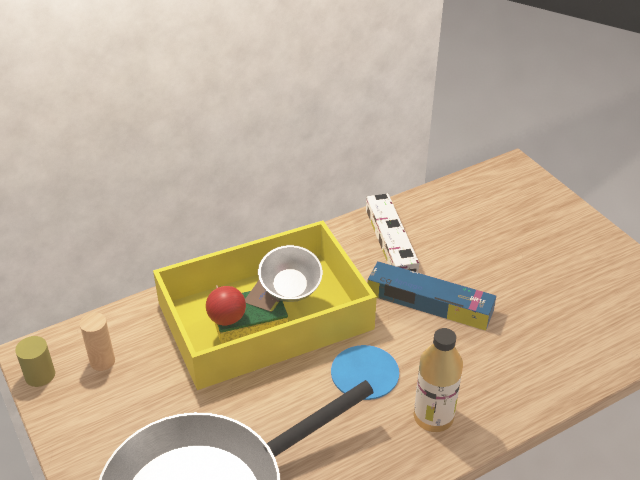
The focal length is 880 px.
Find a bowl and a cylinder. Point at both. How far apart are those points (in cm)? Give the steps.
Bowl: at (290, 273), depth ≈ 142.9 cm
Cylinder: at (35, 361), depth ≈ 129.8 cm
Difference in the image plane ≈ 39.1 cm
Depth difference = 142.9 - 129.8 = 13.1 cm
Straight-line distance = sqrt(difference in the image plane^2 + depth difference^2) = sqrt(39.1^2 + 13.1^2) = 41.2 cm
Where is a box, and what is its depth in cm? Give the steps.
Location: (432, 295)
Edge pixels: (369, 277), (492, 313)
Size in the image = sqrt((492 - 369)^2 + (313 - 277)^2) = 128 px
Physical size ≈ 20.9 cm
Distance = focal length * physical size / size in the image = 880 * 20.9 / 128 = 143.7 cm
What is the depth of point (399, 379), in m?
1.345
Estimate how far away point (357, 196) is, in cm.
208.9
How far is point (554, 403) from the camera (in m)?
1.312
